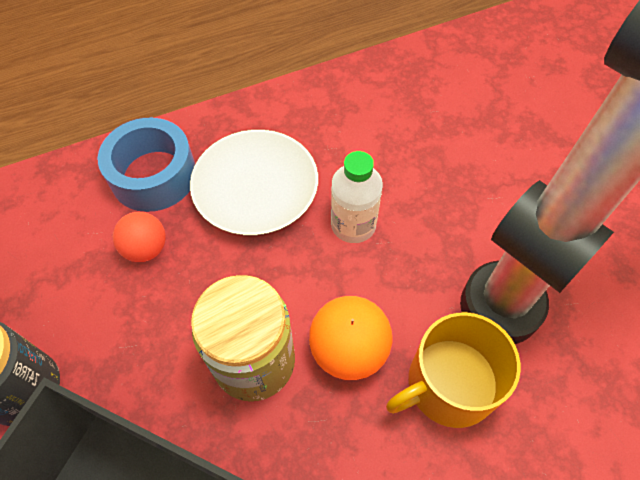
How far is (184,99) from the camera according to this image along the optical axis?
168.8cm

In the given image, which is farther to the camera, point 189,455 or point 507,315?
point 507,315

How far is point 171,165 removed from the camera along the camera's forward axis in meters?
0.656

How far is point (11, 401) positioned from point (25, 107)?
142.4cm

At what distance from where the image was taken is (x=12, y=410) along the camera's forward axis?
519 millimetres

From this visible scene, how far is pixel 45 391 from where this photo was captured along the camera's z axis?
46.2 centimetres

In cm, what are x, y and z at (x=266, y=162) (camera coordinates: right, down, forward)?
(-6.8, -9.8, 71.0)

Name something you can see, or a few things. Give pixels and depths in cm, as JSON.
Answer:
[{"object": "ball", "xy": [139, 237], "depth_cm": 60.5}]

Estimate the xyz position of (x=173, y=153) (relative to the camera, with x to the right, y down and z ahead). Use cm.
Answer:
(-18.8, -11.1, 71.8)

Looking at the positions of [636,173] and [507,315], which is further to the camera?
[507,315]

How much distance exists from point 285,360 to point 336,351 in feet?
0.158

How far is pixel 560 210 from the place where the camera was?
42.6cm

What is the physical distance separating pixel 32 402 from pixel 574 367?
0.515 m

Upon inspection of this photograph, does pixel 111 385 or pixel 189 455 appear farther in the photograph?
pixel 111 385

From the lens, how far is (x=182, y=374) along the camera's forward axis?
58.4 cm

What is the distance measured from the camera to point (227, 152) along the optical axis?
2.306 feet

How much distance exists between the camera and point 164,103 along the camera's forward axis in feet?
5.516

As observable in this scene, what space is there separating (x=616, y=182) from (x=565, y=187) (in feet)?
0.118
